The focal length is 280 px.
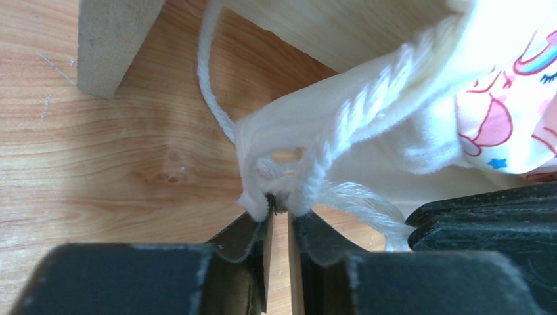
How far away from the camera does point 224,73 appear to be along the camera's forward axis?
15.6cm

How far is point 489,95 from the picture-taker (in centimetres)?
6.1

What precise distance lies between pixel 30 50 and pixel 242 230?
0.108 meters

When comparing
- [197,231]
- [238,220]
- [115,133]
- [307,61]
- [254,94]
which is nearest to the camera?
[238,220]

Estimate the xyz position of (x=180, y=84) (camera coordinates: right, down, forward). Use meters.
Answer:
(-0.052, -0.038, 0.142)

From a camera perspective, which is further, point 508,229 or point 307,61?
point 307,61

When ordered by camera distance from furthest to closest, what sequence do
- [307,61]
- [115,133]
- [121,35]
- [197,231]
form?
1. [307,61]
2. [197,231]
3. [115,133]
4. [121,35]

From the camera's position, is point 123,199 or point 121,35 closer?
point 121,35

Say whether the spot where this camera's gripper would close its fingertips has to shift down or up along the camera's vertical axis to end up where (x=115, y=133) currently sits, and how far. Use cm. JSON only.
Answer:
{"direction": "up", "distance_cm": 2.9}

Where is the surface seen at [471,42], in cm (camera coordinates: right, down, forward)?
(3.4, -2.1, 5.1)

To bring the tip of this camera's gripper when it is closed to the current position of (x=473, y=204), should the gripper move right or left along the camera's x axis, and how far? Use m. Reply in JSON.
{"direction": "right", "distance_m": 0.057}

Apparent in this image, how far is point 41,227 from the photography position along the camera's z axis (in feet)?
0.356

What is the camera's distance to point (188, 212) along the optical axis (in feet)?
0.468

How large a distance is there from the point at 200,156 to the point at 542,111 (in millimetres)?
132

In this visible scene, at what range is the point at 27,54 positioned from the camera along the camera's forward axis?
10.8 cm

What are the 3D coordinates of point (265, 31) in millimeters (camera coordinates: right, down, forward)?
(-11, -79, 173)

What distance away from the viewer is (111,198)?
0.123m

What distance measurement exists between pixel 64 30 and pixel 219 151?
0.083m

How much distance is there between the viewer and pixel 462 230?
0.075 meters

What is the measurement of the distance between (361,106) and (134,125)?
10.8 cm

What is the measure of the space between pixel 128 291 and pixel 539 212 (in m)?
0.094

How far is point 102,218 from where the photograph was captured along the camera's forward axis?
0.120m

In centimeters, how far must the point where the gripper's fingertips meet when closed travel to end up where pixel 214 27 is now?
9.7

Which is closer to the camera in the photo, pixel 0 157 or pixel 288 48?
pixel 0 157

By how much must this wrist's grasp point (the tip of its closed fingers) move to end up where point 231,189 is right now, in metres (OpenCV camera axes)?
(-0.027, -0.001, 0.008)

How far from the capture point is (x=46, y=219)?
0.110m
